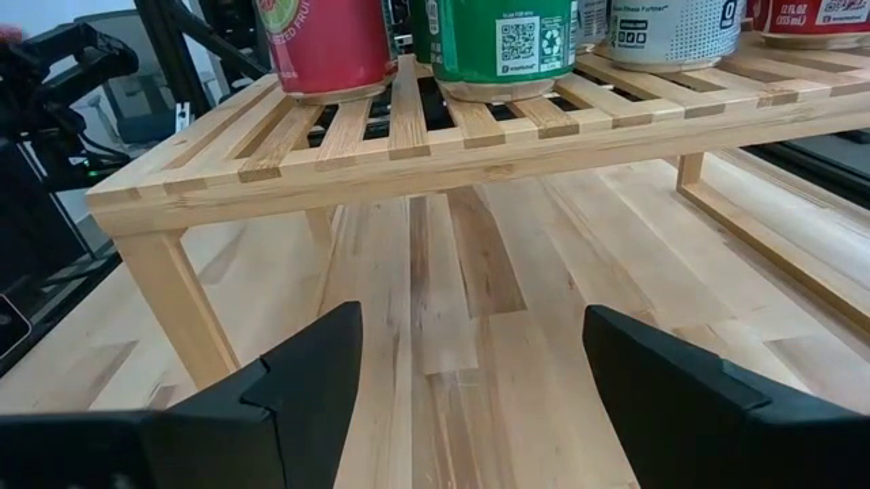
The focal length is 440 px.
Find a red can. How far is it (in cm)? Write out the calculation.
Location: (328, 42)
Edges: (269, 47), (388, 47)
Size in pixels = 388 − 269 = 119 px
Real size ≈ 6.0 cm
Depth = focal length × real size ÷ size in pixels = 440 × 6.0 ÷ 119 = 22.2 cm
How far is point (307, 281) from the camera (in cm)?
40.0
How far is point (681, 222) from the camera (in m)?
0.410
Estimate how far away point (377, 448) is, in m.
0.247
